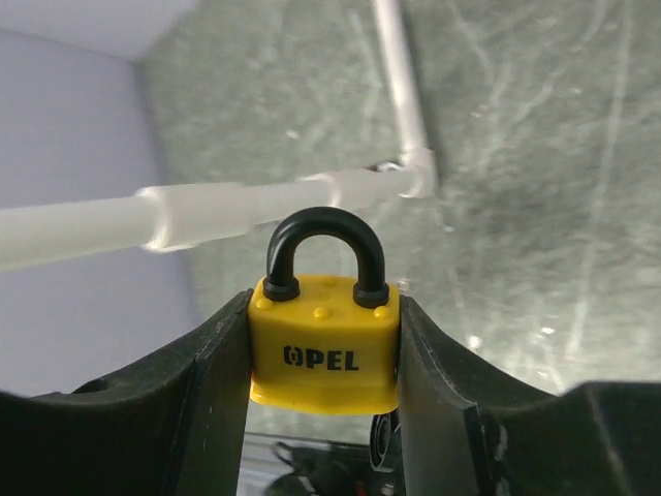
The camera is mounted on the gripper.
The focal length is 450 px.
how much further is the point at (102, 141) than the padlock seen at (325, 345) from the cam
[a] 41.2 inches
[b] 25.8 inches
b
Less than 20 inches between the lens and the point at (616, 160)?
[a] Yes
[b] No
a
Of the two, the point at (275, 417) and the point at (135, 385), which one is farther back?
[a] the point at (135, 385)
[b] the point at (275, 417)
b
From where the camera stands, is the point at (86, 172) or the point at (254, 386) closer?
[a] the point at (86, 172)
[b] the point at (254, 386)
b
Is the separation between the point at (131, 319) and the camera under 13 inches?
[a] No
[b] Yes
a
